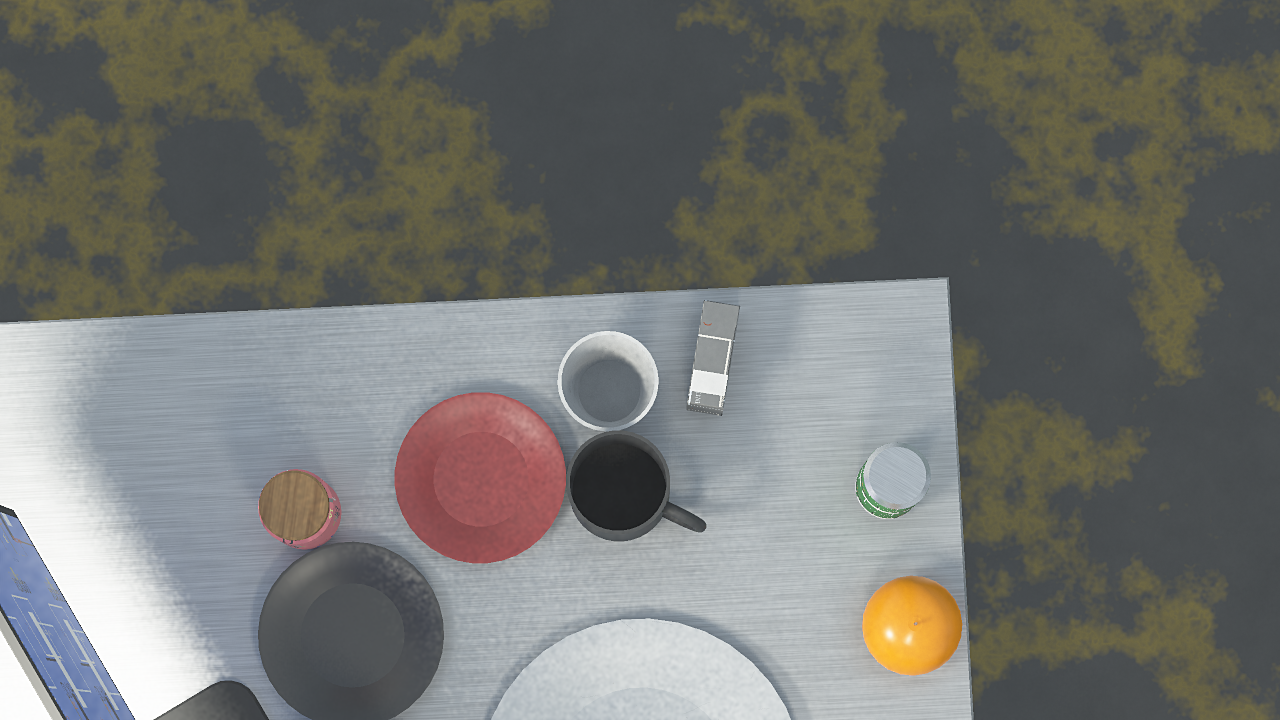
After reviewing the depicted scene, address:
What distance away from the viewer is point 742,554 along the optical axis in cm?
313.2

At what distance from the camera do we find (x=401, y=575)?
3.116 metres

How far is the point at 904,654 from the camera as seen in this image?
305.6 centimetres

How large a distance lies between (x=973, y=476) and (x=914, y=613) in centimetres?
71.2

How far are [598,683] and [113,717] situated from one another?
16.96 inches

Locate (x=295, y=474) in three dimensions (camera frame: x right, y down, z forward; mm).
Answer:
(-274, 91, 3036)

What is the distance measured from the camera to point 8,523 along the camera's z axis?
294.3 cm

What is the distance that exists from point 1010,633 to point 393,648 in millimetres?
833

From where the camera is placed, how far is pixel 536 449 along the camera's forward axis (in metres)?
3.130

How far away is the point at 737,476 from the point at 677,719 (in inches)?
8.06

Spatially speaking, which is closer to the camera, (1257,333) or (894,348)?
(894,348)

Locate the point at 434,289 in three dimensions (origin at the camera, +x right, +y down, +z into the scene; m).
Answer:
(-0.203, -0.070, 3.772)

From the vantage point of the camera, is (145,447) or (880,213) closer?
(145,447)

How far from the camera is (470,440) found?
313.8cm

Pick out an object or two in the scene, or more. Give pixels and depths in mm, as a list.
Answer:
- cup [608, 381]: 3143 mm
- jar [299, 509]: 3033 mm

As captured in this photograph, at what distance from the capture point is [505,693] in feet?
10.175

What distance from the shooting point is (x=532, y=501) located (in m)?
3.129

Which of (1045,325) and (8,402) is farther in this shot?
(1045,325)
